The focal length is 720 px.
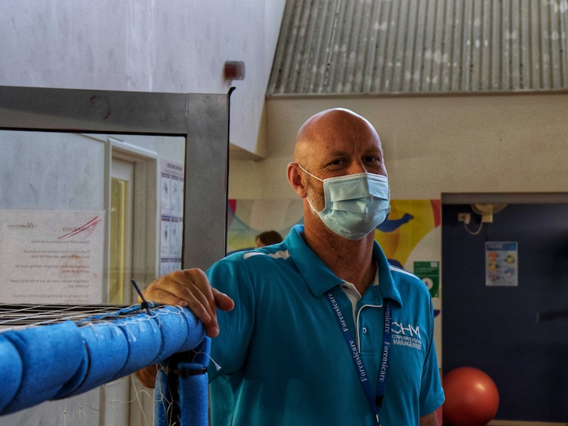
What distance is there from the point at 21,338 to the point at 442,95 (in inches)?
203

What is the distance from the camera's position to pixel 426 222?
5.40 m

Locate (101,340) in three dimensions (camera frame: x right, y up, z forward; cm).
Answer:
(-17, -12, 65)

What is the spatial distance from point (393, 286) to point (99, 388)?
3.00ft

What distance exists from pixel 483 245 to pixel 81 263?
20.0ft

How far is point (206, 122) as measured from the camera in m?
1.69

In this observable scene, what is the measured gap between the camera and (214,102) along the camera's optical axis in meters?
1.68

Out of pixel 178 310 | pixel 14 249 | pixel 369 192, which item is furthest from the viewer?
pixel 14 249

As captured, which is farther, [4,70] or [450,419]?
[450,419]

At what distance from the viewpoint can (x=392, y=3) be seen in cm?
612

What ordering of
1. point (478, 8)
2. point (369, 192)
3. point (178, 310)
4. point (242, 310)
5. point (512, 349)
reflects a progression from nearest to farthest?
1. point (178, 310)
2. point (242, 310)
3. point (369, 192)
4. point (478, 8)
5. point (512, 349)

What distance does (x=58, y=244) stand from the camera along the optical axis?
79.4 inches

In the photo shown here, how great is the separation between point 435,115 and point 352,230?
13.1ft

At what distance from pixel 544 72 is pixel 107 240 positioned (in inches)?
170

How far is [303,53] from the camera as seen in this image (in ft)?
19.5

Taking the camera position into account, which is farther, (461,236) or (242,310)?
(461,236)

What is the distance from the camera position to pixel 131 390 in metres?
2.00

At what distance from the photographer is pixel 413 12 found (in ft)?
19.8

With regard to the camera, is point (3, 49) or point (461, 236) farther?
point (461, 236)

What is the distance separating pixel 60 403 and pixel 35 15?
126 centimetres

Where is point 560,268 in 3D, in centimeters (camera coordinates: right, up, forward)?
(282, -57, 738)

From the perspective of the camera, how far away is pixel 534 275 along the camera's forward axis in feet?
24.3

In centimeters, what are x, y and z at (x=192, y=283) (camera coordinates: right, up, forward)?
(-13, -10, 100)
